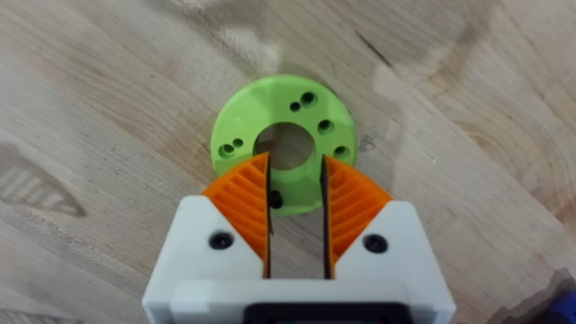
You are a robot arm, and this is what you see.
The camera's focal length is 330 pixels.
Prompt: How far is the surface at (426, 112) located from the surface at (101, 127)? [m]
Response: 0.208m.

Prompt: Are the camera and the flat disc less than 0.5m apart?
Response: Yes.

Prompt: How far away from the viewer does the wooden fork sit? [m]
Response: Not in frame.

